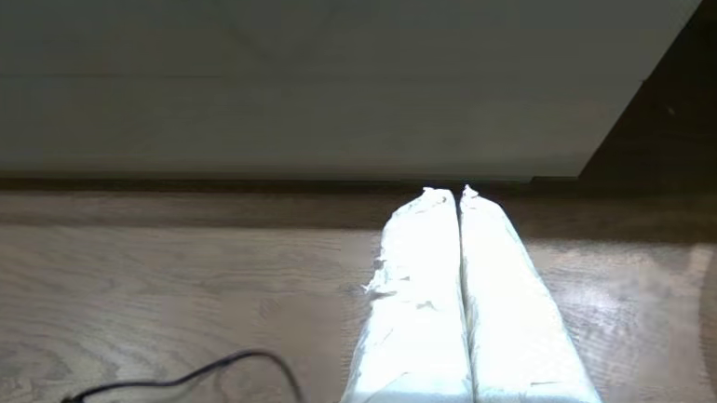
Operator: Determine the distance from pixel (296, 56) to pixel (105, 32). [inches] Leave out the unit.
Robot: 6.9
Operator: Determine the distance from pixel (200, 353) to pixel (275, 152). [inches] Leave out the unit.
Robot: 13.0
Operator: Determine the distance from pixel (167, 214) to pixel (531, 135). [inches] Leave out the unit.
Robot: 22.7
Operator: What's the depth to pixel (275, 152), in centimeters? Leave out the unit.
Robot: 79.9
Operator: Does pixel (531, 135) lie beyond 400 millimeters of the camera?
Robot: yes
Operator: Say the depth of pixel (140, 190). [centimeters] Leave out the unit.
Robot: 99.1
